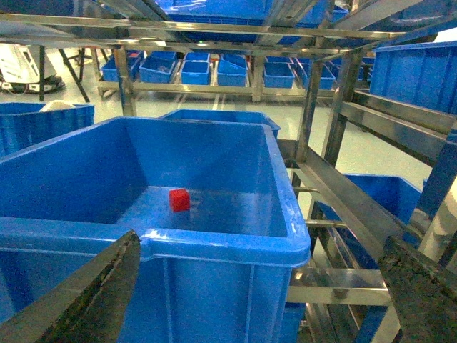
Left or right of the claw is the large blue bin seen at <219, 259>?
left
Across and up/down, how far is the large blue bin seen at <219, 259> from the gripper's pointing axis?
left 0.8 in; down 3.2 in
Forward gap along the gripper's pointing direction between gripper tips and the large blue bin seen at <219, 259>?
2.8 in
